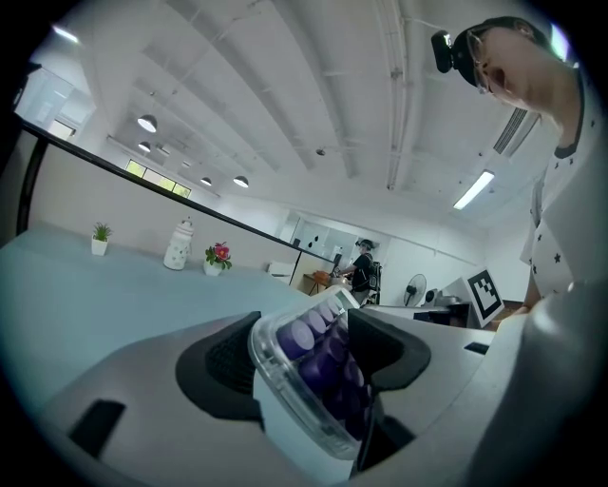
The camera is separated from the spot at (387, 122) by 73.8 in.
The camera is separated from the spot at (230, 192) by 223.1 in.
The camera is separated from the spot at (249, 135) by 136.7 in.
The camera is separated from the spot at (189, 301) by 12.2 in.
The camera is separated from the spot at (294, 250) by 55.0 in.
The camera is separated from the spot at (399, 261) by 120.7 in.
